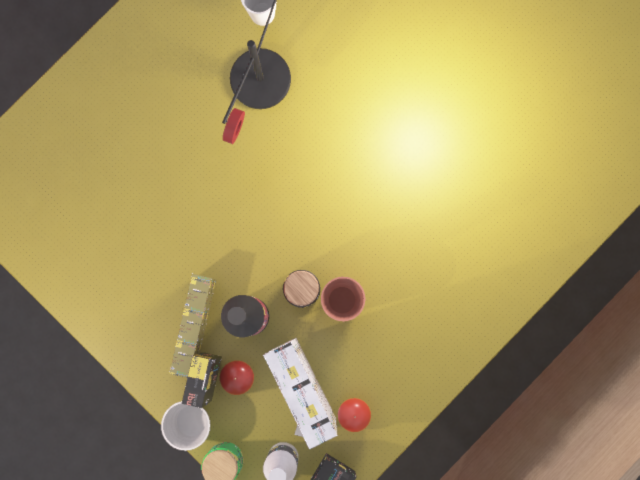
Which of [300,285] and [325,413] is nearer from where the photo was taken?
[325,413]

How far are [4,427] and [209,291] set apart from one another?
46.37 inches

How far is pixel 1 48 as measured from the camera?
2.820 meters

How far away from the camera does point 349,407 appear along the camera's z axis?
1.859 metres

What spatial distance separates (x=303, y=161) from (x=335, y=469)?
23.70 inches

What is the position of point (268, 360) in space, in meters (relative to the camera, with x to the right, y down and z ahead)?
(-0.085, 0.200, 1.622)

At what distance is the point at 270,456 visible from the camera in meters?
1.765

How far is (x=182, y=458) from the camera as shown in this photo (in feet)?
8.935

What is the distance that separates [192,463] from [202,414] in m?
0.869

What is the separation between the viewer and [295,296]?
1.836 meters

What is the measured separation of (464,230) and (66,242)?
790 mm

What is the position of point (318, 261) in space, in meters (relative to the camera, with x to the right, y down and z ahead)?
(-0.003, 0.043, 1.936)

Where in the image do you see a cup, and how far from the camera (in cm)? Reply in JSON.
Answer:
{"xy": [185, 426], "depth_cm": 190.8}

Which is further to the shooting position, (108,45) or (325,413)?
(108,45)

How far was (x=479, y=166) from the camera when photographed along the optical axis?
1.950m

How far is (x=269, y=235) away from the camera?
194.1cm

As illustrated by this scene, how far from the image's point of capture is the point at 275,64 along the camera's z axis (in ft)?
6.412

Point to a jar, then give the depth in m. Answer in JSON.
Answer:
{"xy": [222, 462], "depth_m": 1.794}

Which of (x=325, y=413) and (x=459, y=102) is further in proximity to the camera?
(x=459, y=102)
